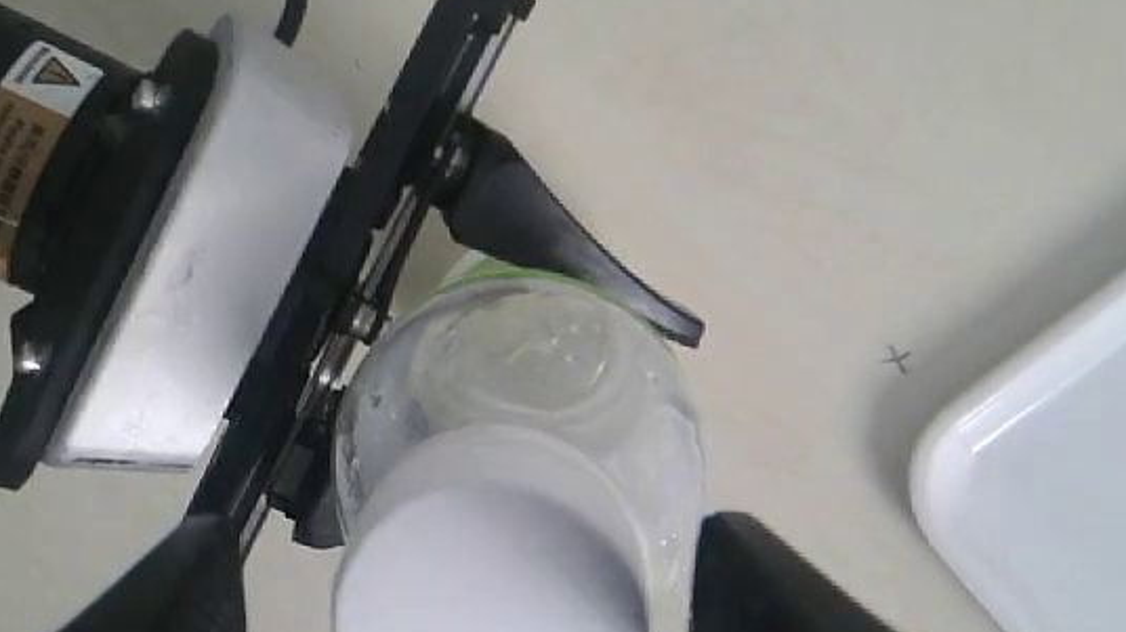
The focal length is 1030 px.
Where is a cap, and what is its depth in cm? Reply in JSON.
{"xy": [488, 630], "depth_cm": 12.5}
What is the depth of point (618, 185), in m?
0.36
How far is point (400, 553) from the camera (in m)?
0.13
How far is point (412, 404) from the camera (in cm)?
16.9
